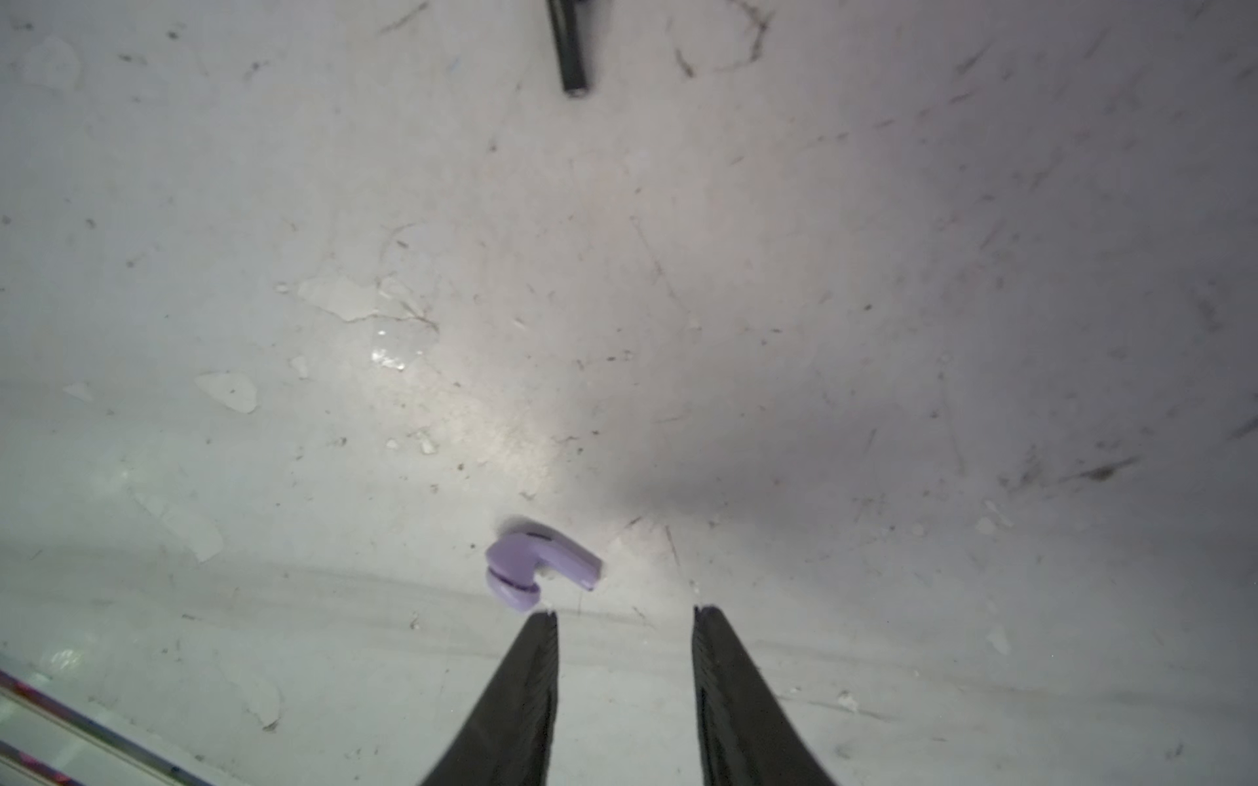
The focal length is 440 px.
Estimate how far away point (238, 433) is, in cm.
12.7
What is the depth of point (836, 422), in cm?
11.8
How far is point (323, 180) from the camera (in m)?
0.112
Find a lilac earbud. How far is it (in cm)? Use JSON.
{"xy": [538, 560], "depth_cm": 13.0}
